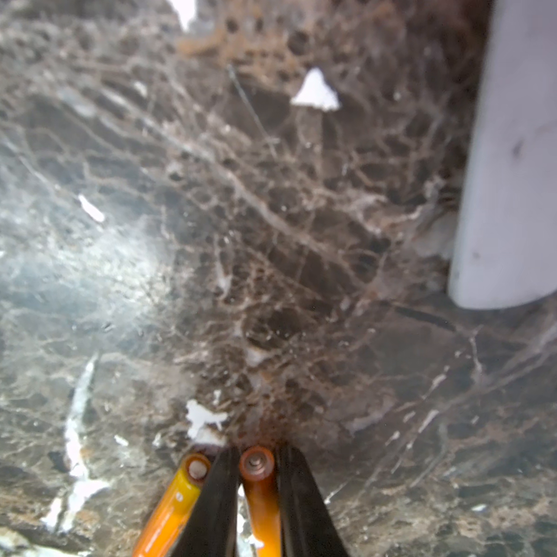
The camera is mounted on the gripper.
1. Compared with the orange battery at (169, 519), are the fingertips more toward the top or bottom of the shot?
top
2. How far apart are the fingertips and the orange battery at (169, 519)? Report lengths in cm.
2.9
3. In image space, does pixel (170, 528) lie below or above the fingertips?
below
